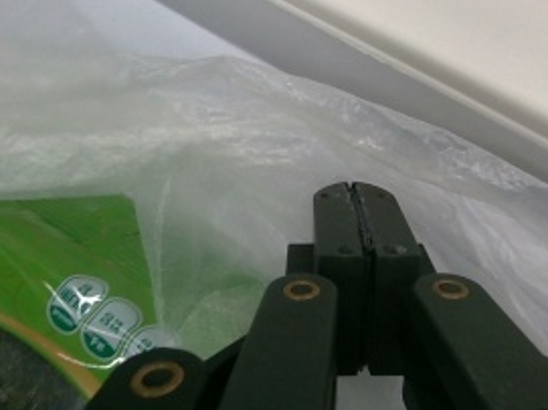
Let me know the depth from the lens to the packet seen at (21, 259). The depth of the packet seen at (21, 259) is 10.0cm.
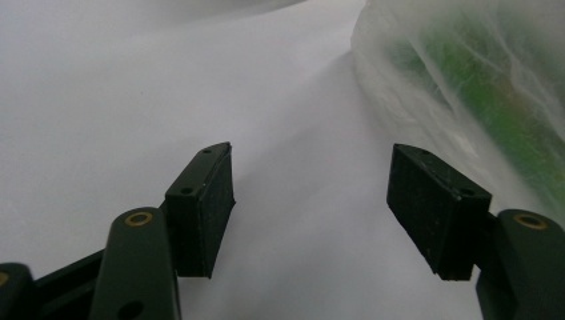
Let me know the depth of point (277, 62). The depth of point (277, 62) is 16.1cm.
